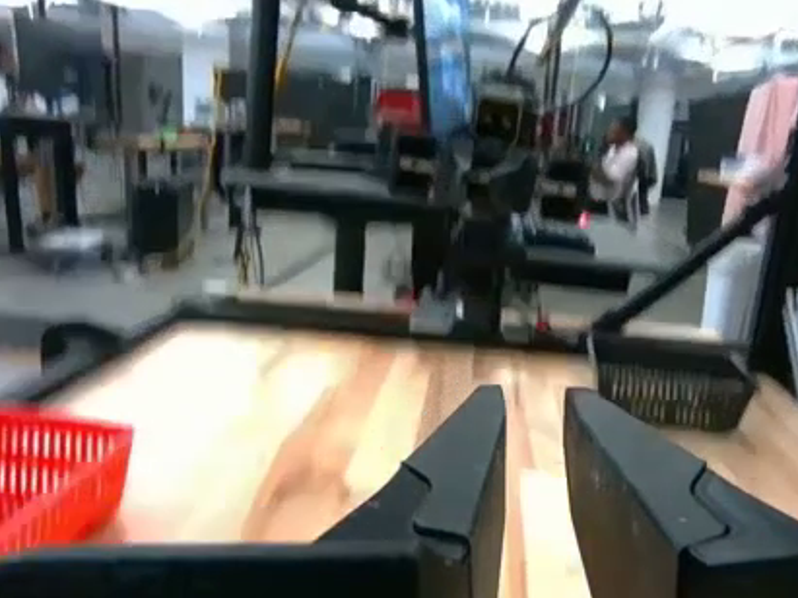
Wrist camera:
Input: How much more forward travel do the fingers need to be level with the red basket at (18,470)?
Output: 0.238 m.
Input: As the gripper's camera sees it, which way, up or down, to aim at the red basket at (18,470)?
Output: Down.
